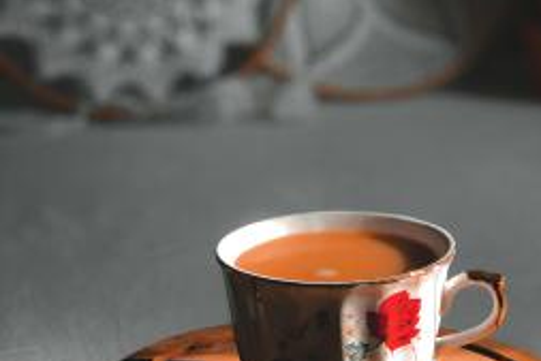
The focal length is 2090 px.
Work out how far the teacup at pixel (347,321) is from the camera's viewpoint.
71.2 centimeters.
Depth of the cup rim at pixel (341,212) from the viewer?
77.6 centimeters.
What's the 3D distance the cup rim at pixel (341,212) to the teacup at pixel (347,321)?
7.3 centimeters.
